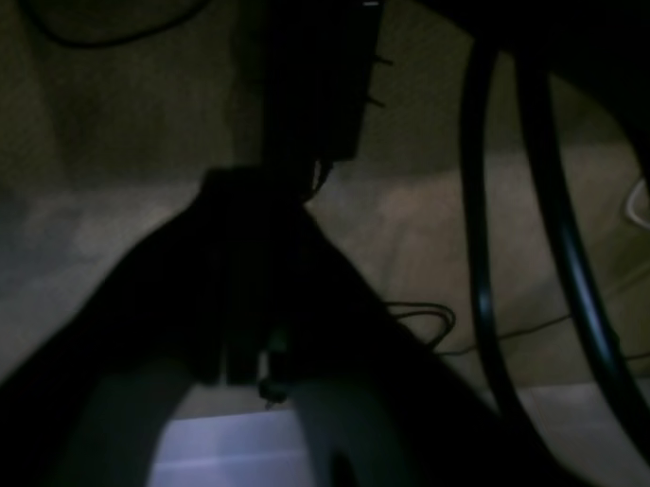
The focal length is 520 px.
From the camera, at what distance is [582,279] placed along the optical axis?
0.461ft

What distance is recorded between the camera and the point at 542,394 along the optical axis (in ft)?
4.75

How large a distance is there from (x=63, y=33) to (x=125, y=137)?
0.15 metres

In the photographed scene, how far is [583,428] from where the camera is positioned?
4.558 ft

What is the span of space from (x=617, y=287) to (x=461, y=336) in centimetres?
35.9

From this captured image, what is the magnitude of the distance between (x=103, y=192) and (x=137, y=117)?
133 mm

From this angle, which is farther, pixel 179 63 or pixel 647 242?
pixel 647 242

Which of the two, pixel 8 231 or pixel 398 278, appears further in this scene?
pixel 398 278

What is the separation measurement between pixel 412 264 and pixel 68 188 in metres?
0.62

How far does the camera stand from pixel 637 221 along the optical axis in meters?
1.12

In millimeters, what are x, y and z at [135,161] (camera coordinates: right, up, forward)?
(-264, 115, 685)

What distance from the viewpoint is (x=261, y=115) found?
26.93 inches

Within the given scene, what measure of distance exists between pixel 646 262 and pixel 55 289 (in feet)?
3.89

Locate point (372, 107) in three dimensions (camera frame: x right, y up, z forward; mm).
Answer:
(65, 198, 765)

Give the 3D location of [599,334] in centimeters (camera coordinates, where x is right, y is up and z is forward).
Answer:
(6.6, -2.2, 14.0)

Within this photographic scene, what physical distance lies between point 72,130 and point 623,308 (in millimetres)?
1234

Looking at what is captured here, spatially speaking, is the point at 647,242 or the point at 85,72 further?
the point at 647,242

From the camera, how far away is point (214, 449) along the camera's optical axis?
44.24 inches

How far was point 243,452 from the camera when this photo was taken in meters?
1.13

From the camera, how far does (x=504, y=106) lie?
2.777 ft

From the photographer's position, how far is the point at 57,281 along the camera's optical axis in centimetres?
79.4
